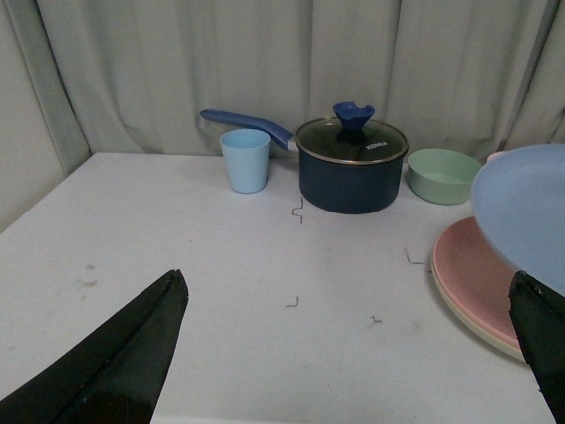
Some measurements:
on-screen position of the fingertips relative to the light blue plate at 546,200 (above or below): below
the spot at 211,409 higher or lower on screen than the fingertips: lower
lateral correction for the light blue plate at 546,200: right
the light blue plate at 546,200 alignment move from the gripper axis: right: 0.244 m, down: 0.144 m
